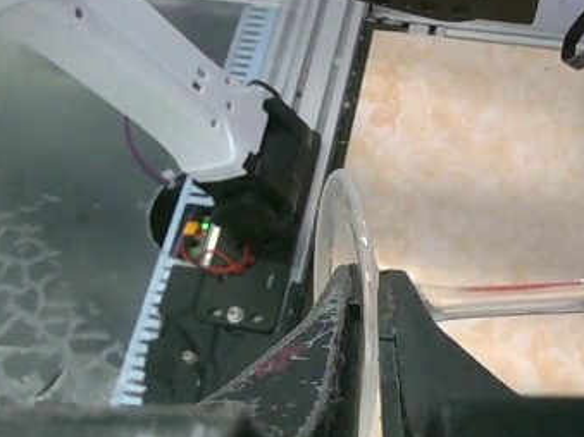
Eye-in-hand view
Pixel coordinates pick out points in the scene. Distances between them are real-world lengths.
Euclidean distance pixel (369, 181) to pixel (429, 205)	6.1 cm
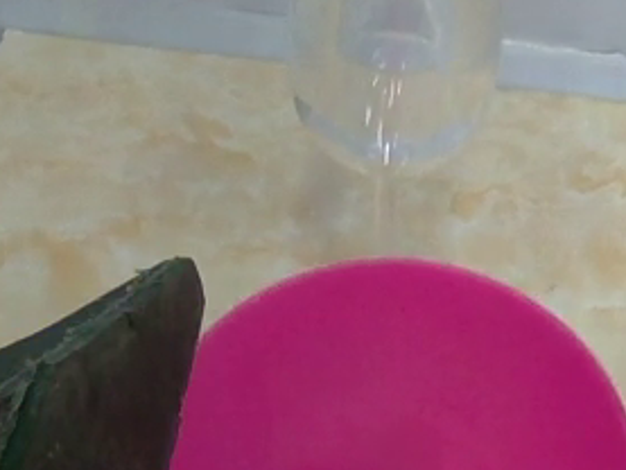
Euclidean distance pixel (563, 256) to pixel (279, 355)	24.4 cm
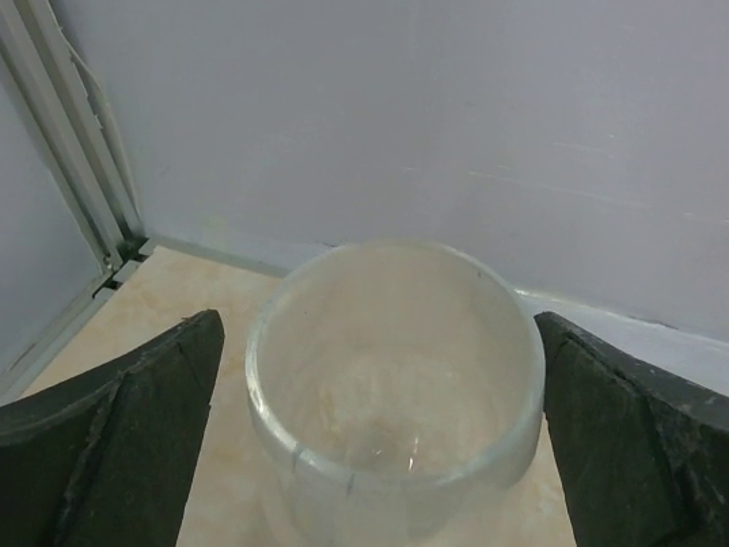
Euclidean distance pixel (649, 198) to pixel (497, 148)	8.1 cm
